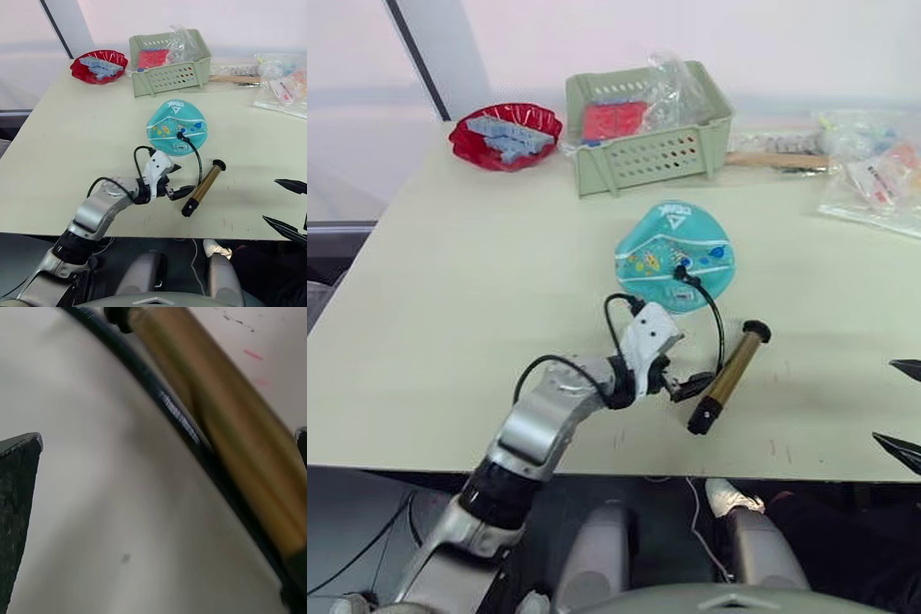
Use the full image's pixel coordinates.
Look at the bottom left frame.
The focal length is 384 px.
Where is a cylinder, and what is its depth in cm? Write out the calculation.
Location: (230, 407)
Endpoints: (208, 439), (264, 399)
Span in the image = √((264 - 208)² + (439 - 399)²) = 69 px
Physical span ≈ 2.7 cm
Depth = focal length × physical span / span in the image = 384 × 2.7 / 69 = 15.0 cm
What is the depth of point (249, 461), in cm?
13.8
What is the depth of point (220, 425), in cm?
14.8
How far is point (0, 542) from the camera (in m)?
0.07
